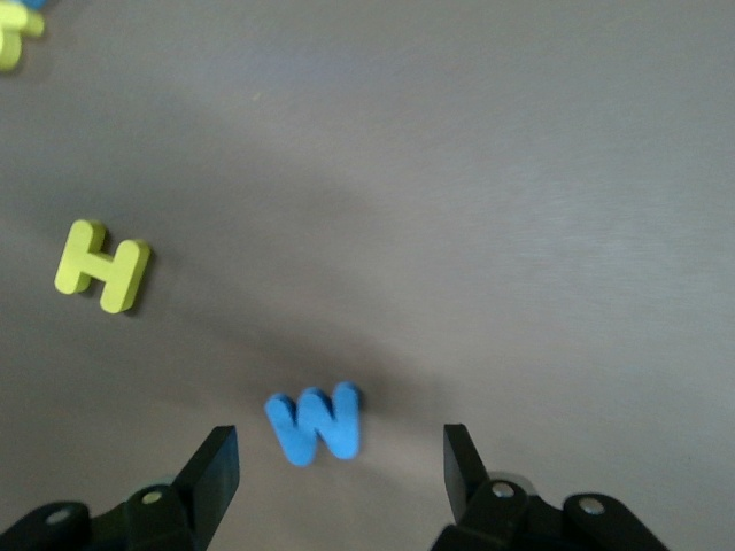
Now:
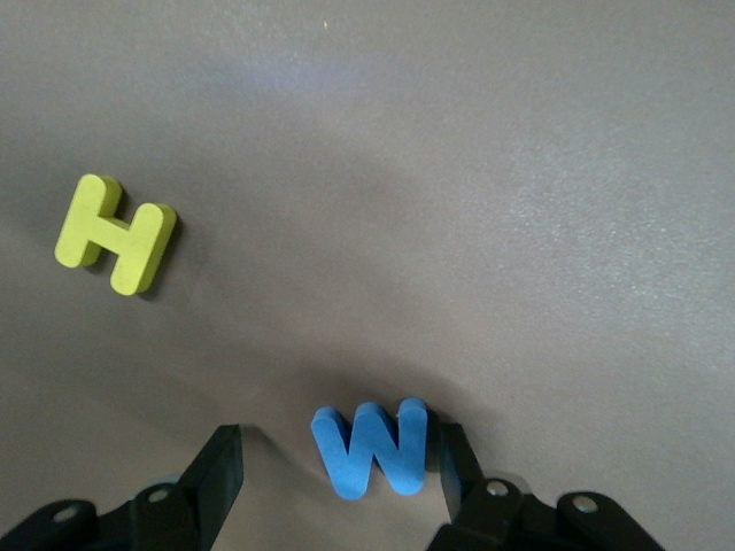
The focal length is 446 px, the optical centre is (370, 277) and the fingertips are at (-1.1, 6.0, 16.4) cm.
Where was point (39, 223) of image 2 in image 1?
[40, 259]
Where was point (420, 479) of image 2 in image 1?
[354, 445]
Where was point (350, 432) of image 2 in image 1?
[297, 411]
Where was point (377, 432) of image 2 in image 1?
[318, 410]
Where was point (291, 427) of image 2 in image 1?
[248, 410]
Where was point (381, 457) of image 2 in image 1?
[322, 430]
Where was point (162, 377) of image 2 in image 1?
[144, 377]
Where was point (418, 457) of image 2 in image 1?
[352, 428]
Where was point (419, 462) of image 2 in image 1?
[353, 432]
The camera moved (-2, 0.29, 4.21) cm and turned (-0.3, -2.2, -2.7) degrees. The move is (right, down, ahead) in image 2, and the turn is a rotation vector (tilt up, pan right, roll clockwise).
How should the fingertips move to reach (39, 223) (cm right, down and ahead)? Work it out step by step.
Match in image 1: (40, 259)
Lens distortion: small
Without the rotation = (40, 259) rotated by (0.3, 2.2, 2.7) degrees = (67, 242)
Parallax in x = 67 − 39 = 28 px
Pixels from centre = 67 − 370 = -303 px
Depth = (focal length × move right − pixels from centre × move ahead) ÷ parallax = (446 × (-2) − (-303) × 4.21) ÷ 28 = (-892 − (-1275.63)) ÷ 28 = 383.63 ÷ 28 = 13.7 cm
Right of the camera = (x − centre x) × depth ÷ focal length = (39 − 370) × 13.7 ÷ 446 = -10.2 cm
Down from the camera = (y − centre y) × depth ÷ focal length = (223 − 277) × 13.7 ÷ 446 = -1.7 cm
From the fingertips = (right, down, depth) − fingertips = (-10.2, -1.7, 13.7) − (-1.1, 6.0, 16.4) = (-9.1, -7.7, -2.7) cm
Between the fingers? no
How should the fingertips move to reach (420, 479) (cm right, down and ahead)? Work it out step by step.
Match in image 1: (354, 445)
Lens distortion: small
Without the rotation = (354, 445) rotated by (0.3, 2.2, 2.7) degrees = (363, 442)
Parallax in x = 363 − 420 = -57 px
Pixels from centre = 363 − 370 = -7 px
Depth = (focal length × move right − pixels from centre × move ahead) ÷ parallax = (446 × (-2) − (-7) × 4.21) ÷ (-57) = (-892 − (-29.47)) ÷ (-57) = -862.53 ÷ (-57) = 15.1 cm
Right of the camera = (x − centre x) × depth ÷ focal length = (420 − 370) × 15.1 ÷ 446 = 1.7 cm
Down from the camera = (y − centre y) × depth ÷ focal length = (479 − 277) × 15.1 ÷ 446 = 6.8 cm
From the fingertips = (right, down, depth) − fingertips = (1.7, 6.8, 15.1) − (-1.1, 6.0, 16.4) = (2.8, 0.8, -1.3) cm
Between the fingers? maybe
